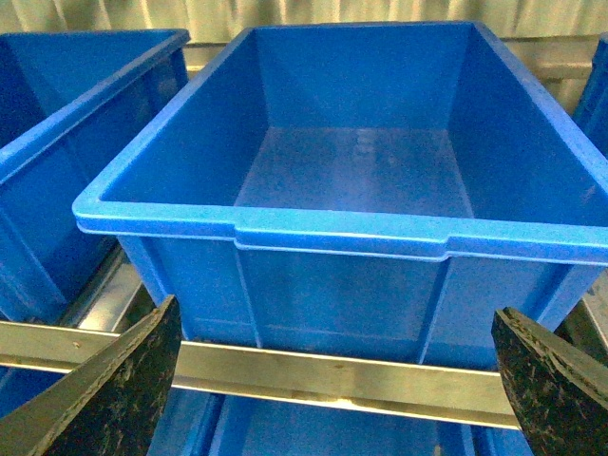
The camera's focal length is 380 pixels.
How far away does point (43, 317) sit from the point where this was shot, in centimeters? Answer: ~37.6 centimeters
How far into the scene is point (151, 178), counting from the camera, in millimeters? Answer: ~313 millimeters
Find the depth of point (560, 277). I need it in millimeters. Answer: ~228 millimeters
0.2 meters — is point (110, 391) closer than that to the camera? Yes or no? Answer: yes
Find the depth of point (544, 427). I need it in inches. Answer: ~3.1 inches
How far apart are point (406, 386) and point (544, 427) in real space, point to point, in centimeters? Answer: ~25.6 centimeters
